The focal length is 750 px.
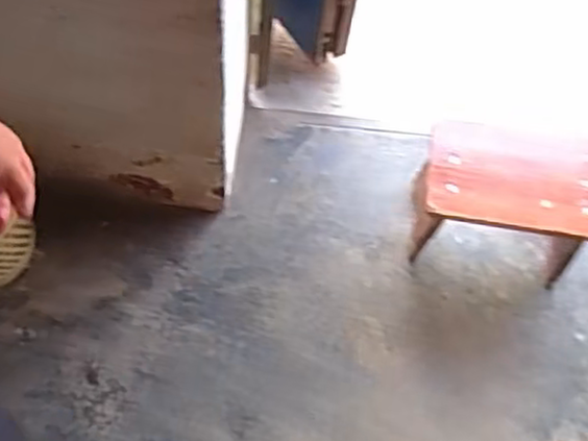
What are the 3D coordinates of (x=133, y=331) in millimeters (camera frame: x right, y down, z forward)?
(-274, 188, 1277)

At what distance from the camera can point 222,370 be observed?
4.126 feet

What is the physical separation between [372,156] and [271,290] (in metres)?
0.320

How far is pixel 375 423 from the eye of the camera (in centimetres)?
123.6

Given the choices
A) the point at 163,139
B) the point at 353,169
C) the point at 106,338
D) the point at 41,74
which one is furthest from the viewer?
the point at 353,169

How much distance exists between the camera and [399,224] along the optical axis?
1.374 metres

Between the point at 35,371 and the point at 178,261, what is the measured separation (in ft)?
0.994

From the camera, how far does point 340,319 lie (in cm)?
130.5

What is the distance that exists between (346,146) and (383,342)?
369 mm

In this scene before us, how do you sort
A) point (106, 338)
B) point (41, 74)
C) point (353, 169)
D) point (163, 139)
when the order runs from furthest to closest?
point (353, 169) > point (106, 338) > point (163, 139) > point (41, 74)

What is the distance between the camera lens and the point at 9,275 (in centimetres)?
124.9

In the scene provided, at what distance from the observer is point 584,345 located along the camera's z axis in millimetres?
1316

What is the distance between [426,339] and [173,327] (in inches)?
16.64

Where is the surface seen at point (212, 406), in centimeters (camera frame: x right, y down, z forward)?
(-13.5, 29.7, 123.0)

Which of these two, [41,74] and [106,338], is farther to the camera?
[106,338]

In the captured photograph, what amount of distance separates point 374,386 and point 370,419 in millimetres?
54

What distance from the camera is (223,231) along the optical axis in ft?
4.431

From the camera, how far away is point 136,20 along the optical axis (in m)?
0.906

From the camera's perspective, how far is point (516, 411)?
1.263 m

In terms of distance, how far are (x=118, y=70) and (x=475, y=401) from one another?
76.3cm

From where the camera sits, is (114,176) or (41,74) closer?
(41,74)

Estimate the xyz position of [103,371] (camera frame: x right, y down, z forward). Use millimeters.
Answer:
(-317, 251, 1243)
